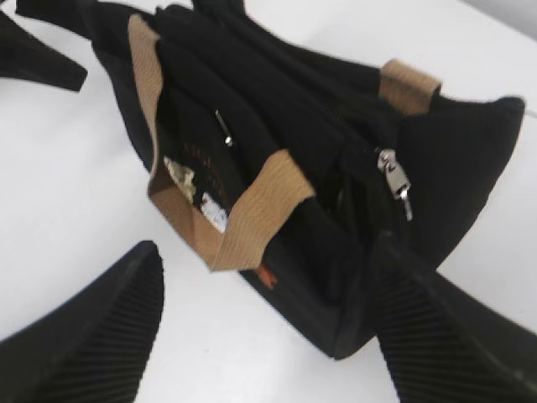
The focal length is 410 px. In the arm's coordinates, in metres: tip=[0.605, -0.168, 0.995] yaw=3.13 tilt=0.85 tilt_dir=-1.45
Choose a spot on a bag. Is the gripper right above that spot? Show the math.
Bag: at (254, 206)
Going straight down, the gripper lands at: (300, 329)
Offset right in the image ≈ -0.016 m
Offset up in the image ≈ 0.053 m
Image right, in the arm's axes = (cos(yaw), sin(yaw)) = (cos(3.13), sin(3.13)) = (-1.000, 0.012)
Image up, in the arm's axes = (-sin(yaw), cos(yaw)) = (-0.012, -1.000)
Move = offset right × image right + offset up × image up = -0.016 × (-1.000, 0.012) + 0.053 × (-0.012, -1.000) = (0.015, -0.053) m
New position = tip + move = (0.605, -0.168) + (0.015, -0.053) = (0.620, -0.221) m
Distance to move = √(0.015² + (-0.053)²) = 0.055 m
Lined up (within 0.02 m)? 0.055 ≥ 0.02, so no
